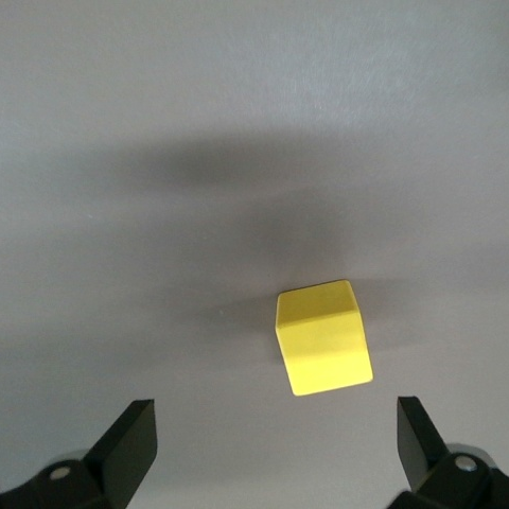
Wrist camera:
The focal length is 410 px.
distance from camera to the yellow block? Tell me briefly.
Roughly 231 mm.
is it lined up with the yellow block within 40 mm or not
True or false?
true
